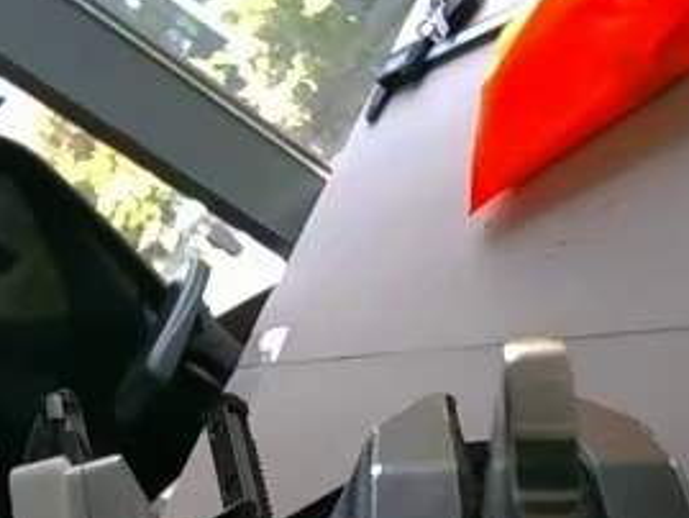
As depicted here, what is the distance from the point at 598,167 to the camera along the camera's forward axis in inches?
19.66

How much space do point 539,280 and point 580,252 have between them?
0.086ft

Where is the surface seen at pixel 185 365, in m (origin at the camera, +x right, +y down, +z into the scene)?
(-0.172, 0.122, 1.128)

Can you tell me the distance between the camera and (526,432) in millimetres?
66

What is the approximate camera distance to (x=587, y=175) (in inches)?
19.76

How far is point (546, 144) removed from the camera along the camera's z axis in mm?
528

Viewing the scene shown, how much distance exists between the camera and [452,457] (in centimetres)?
7.8

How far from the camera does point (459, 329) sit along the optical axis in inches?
20.75

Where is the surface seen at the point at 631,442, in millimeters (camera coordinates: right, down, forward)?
(23, 15, 80)

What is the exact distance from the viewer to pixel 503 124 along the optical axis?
543mm

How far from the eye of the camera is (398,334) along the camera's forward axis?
58.5cm

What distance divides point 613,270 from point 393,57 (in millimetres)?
443

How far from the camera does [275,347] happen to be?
2.486ft

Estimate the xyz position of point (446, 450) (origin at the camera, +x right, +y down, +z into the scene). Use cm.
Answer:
(0.8, 1.5, 7.9)
